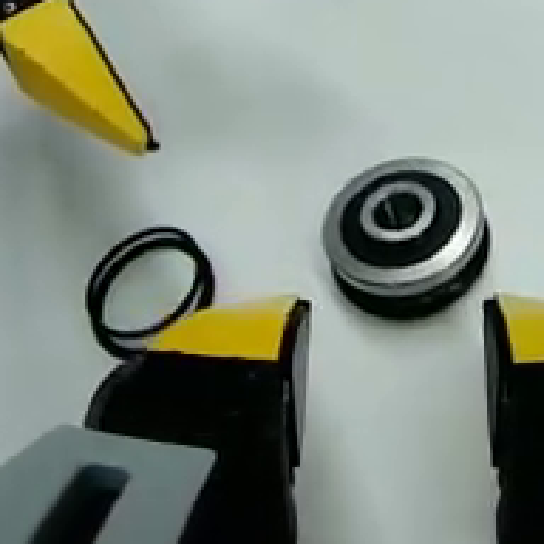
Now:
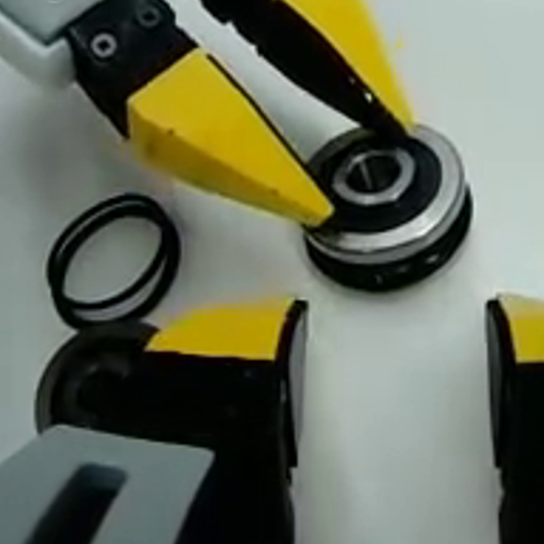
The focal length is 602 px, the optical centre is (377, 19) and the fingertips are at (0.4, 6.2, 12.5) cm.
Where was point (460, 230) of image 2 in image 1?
[479, 262]
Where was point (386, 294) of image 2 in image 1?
[409, 322]
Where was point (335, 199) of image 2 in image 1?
[361, 234]
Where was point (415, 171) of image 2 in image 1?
[436, 208]
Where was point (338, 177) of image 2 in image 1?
[364, 213]
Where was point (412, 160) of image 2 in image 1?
[433, 197]
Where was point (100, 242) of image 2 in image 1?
[136, 272]
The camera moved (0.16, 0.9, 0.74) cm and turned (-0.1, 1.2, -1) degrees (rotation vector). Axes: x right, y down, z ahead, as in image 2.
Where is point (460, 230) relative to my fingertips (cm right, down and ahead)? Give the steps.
In image 1: (479, 262)
Lens distortion: too large to triangulate
Depth by eye ≈ 13.2 cm
Right of the camera ≈ 1.9 cm
Down from the camera ≈ 4.9 cm
From the fingertips = (right, down, depth) − fingertips = (1.9, 4.9, 13.2) − (0.4, 6.2, 12.5) = (1.5, -1.3, 0.7) cm
Between the fingers? maybe
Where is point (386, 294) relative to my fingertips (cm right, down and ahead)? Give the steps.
In image 1: (409, 322)
Lens distortion: too large to triangulate
Depth by eye ≈ 12.9 cm
Right of the camera ≈ 0.2 cm
Down from the camera ≈ 6.4 cm
From the fingertips = (right, down, depth) − fingertips = (0.2, 6.4, 12.9) − (0.4, 6.2, 12.5) = (-0.2, 0.2, 0.4) cm
Between the fingers? yes
